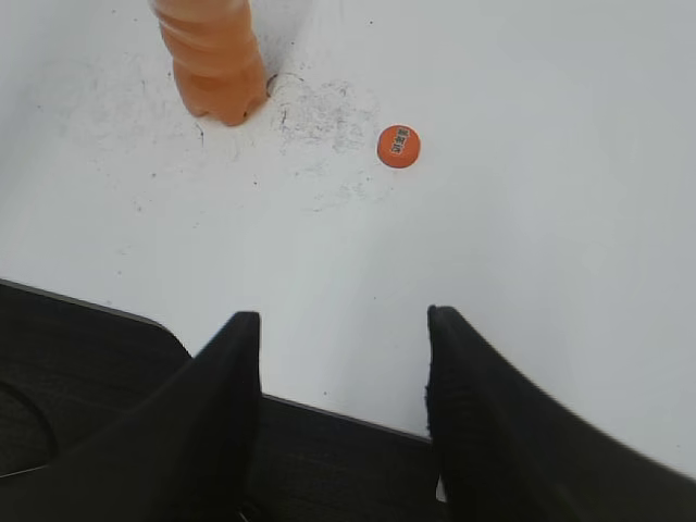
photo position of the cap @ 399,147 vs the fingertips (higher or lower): Higher.
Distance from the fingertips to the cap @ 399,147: 25.4 cm.
